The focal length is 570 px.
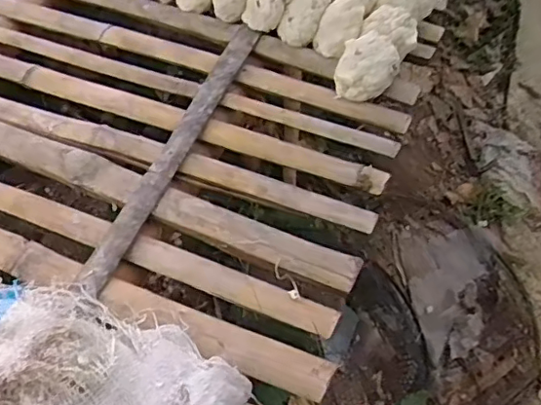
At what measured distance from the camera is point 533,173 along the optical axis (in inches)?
65.40

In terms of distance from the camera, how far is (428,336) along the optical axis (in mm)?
1427

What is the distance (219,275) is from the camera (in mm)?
627

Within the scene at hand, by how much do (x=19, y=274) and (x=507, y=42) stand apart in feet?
6.056

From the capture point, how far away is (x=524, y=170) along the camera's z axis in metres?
1.663

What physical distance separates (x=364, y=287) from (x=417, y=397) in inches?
10.74

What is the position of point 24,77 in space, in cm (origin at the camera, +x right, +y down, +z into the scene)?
(-33.6, -17.1, 76.8)

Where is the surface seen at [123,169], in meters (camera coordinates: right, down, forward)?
(-0.179, -0.040, 0.690)

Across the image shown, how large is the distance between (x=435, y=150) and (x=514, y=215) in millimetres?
294

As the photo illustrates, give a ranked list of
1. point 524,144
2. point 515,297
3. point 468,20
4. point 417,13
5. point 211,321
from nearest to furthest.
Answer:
point 211,321
point 417,13
point 515,297
point 524,144
point 468,20

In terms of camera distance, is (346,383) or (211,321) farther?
(346,383)

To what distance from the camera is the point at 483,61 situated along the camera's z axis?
1929mm

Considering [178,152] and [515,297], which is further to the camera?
[515,297]

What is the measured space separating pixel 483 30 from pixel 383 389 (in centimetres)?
130.7

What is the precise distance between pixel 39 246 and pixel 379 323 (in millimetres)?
952

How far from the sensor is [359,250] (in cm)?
146.0

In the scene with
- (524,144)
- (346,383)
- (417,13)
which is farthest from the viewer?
(524,144)

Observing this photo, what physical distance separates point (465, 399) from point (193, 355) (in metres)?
0.985

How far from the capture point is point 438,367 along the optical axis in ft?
4.559

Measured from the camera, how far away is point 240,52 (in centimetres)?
81.3

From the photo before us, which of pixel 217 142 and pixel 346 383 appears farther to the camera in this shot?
pixel 346 383

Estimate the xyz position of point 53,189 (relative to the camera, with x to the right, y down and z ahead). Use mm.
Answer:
(-263, -16, 681)

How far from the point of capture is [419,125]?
177.0 centimetres
